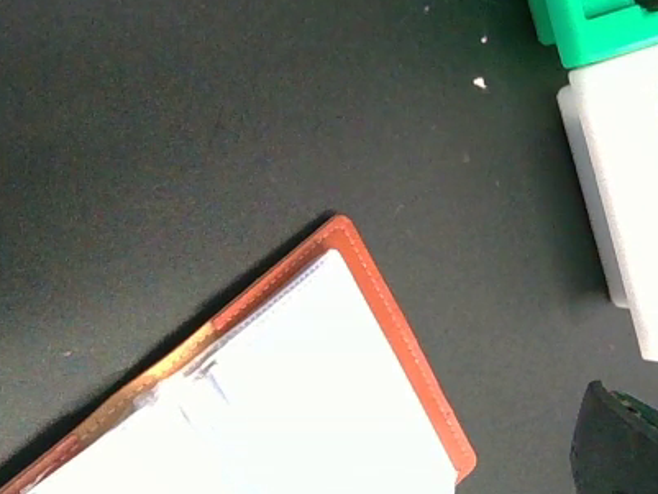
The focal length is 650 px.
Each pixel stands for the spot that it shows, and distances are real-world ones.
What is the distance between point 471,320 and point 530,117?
88 mm

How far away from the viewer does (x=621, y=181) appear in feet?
0.801

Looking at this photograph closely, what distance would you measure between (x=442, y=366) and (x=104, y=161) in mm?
137

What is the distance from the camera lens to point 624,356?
0.304 metres

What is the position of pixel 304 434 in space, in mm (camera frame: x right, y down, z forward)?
(-7, 52, 186)

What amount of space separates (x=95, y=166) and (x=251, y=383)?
7.1 cm

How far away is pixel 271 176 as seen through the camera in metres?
0.190

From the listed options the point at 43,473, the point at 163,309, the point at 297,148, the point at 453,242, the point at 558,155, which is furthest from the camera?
the point at 558,155

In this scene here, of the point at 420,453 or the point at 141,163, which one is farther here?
the point at 420,453

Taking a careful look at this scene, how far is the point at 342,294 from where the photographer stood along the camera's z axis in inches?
7.66

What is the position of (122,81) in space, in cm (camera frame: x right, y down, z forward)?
(-5.4, -4.3, 16.2)

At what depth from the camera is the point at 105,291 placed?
160mm

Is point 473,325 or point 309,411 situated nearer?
point 309,411

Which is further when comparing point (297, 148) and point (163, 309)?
point (297, 148)

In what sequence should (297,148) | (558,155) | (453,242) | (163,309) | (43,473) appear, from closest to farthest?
(43,473) → (163,309) → (297,148) → (453,242) → (558,155)

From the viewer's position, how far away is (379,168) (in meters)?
0.215

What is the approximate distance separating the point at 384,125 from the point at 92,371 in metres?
0.121

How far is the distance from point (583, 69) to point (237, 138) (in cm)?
13.4

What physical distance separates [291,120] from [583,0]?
11.6 centimetres

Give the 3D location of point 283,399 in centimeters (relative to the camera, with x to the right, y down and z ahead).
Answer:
(-1.3, 4.2, 18.2)

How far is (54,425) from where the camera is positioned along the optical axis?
6.01 inches

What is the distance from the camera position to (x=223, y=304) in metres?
0.180

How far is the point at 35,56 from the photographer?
0.149 m
